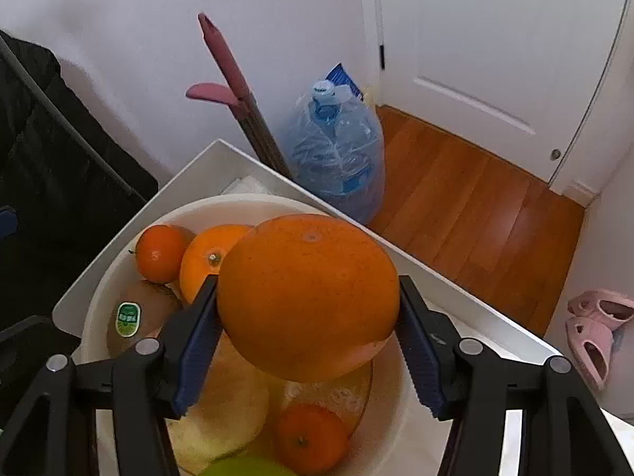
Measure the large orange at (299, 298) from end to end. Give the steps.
Physical size ≈ 5.7 cm
Edges: (217, 298), (399, 298)
Apparent size = 399 - 217 = 182 px
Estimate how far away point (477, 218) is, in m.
0.964
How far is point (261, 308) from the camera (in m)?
0.090
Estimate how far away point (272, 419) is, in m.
0.131
